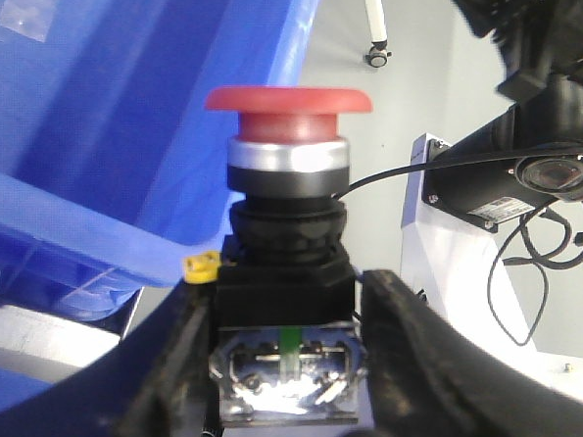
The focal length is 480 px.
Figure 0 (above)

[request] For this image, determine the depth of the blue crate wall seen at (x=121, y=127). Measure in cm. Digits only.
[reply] 34.2
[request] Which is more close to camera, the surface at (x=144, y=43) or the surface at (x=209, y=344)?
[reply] surface at (x=209, y=344)
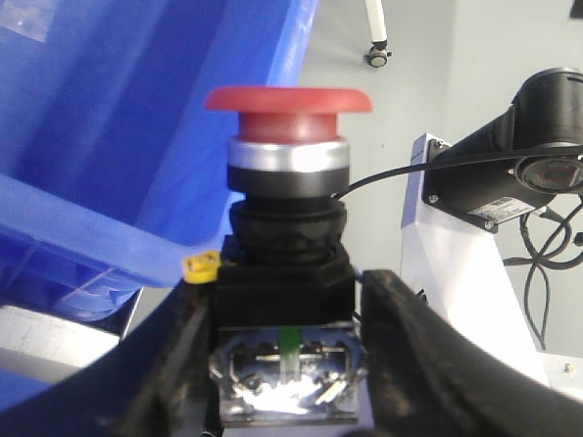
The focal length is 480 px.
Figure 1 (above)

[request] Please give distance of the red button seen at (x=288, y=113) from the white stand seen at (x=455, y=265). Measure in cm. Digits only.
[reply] 43.3
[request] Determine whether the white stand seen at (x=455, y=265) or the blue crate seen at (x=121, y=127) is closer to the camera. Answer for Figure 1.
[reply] blue crate
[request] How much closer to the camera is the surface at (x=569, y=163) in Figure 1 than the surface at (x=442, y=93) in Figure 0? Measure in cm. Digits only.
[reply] 139.7
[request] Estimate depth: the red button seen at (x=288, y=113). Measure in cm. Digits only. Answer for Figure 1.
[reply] 9.7
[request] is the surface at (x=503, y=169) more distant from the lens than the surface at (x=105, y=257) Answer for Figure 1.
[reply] Yes.
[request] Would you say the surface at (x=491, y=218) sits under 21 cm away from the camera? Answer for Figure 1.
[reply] No.
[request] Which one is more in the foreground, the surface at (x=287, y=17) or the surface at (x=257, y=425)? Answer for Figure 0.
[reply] surface at (x=257, y=425)
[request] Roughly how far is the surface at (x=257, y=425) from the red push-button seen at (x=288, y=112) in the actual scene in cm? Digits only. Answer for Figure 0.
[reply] 7.1
